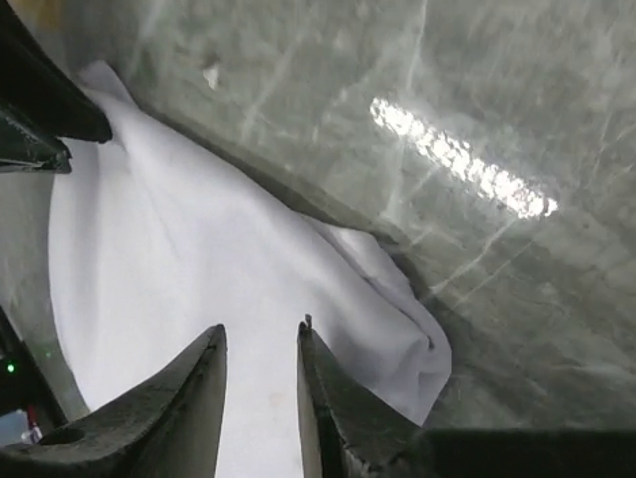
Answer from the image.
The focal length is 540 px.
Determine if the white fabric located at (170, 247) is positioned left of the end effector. yep
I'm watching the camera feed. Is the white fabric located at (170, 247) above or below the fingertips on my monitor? above
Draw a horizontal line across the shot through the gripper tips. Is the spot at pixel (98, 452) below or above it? below
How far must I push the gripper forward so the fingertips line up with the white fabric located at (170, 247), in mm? 73 millimeters
